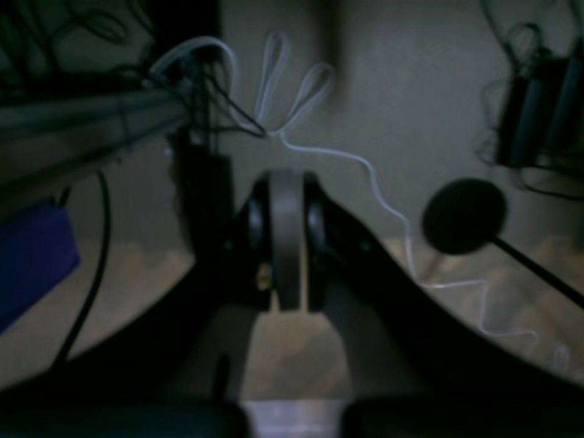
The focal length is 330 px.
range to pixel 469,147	45.5 centimeters
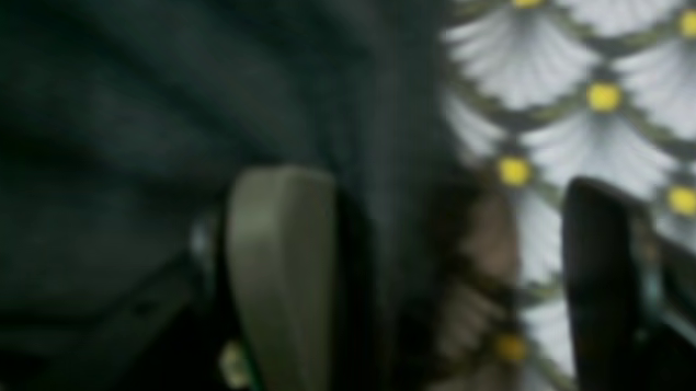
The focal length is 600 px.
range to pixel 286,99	12.4 centimeters
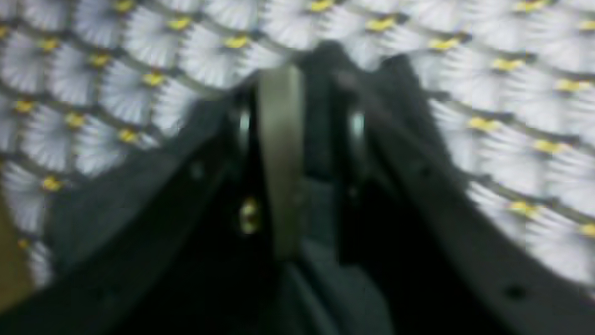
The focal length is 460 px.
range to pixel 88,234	18.5 centimeters
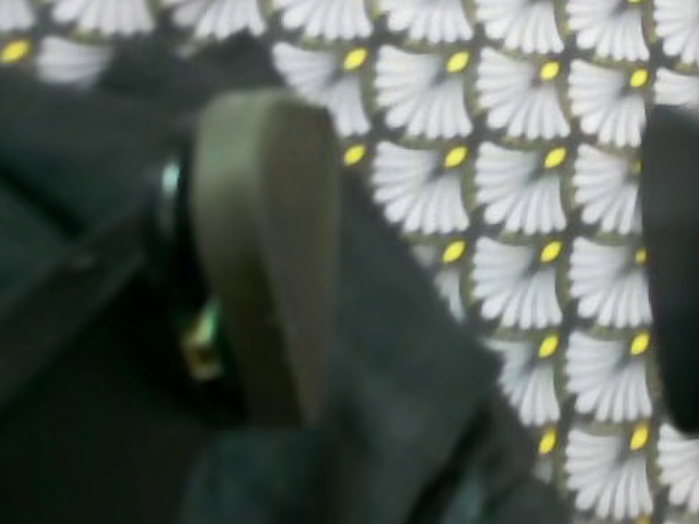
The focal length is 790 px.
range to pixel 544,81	21.5 centimeters
